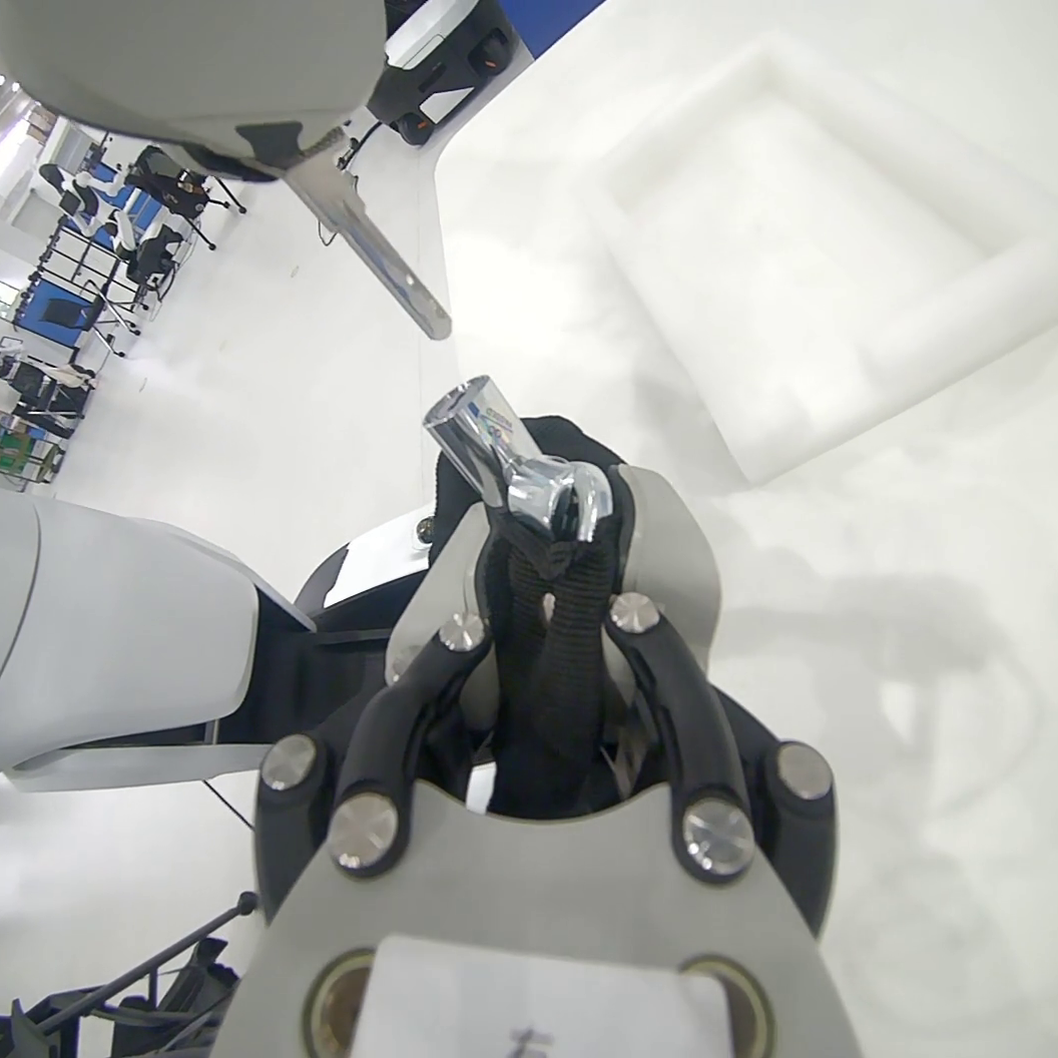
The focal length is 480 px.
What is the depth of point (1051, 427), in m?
0.184
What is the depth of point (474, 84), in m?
1.880
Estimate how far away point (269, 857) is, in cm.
6.0
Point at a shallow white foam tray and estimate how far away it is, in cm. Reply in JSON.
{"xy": [825, 254], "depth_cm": 25.6}
